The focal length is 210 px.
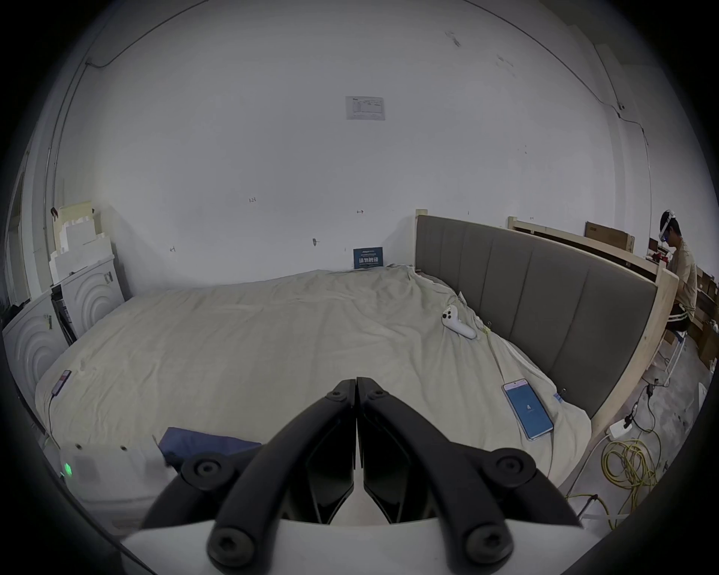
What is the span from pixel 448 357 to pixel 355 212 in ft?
3.074

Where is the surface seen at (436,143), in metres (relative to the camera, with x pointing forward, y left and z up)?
(1.063, -0.474, 0.891)

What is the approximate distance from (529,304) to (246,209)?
132.2cm

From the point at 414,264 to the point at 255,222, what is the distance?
38.76 inches

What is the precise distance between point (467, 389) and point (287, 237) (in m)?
1.113

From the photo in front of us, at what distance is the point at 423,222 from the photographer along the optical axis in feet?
3.422

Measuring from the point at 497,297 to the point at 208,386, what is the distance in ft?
2.678

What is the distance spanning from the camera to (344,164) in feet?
3.441

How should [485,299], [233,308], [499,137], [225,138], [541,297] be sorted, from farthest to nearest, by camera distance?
[499,137] > [225,138] > [233,308] > [485,299] > [541,297]

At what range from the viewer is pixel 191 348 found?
52.8 centimetres

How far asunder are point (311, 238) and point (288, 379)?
881mm

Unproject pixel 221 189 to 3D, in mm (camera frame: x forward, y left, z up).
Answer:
(968, 790, 565)

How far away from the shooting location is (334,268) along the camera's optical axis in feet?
4.119

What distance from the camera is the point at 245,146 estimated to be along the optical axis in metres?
0.905

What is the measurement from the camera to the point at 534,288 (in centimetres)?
39.4

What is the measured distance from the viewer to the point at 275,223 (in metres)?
1.103

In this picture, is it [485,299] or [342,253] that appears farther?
[342,253]

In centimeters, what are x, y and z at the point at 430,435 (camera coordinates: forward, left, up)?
(5.7, -2.3, -4.9)

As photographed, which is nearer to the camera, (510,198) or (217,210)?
(217,210)

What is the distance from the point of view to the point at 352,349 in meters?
0.547

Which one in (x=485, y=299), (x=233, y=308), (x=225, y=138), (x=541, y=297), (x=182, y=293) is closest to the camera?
(x=541, y=297)

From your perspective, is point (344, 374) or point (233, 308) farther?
point (233, 308)

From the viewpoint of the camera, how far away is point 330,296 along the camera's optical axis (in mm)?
851
